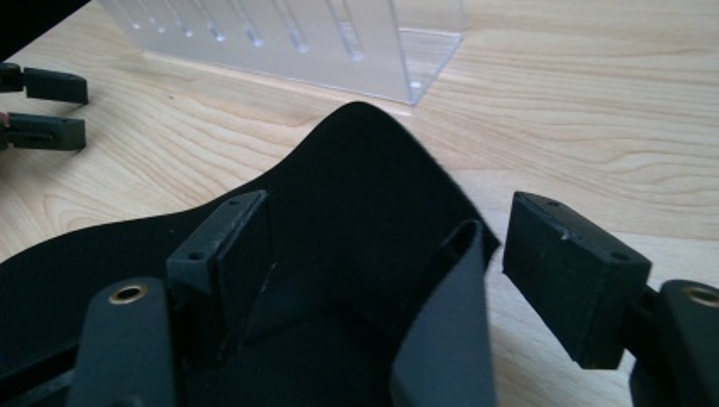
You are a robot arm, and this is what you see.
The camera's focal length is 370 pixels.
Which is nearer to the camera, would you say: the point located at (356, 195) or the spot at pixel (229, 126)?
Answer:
point located at (356, 195)
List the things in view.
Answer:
Black gripper jaws, a black flexible sheet, a clear slotted plastic rack, a second pair of dark jaws and a light wood-grain surface.
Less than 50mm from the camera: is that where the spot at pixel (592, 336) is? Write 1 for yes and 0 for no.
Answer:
0
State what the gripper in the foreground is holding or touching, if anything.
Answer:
Nothing clearly gripped; its jaws are open around a black sheet
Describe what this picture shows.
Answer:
A wrist-camera view shows black gripper jaws over a dark, flexible sheet with a folded edge on a light wood-grain surface, with a clear slotted plastic rack behind it and another pair of dark jaws at the left.
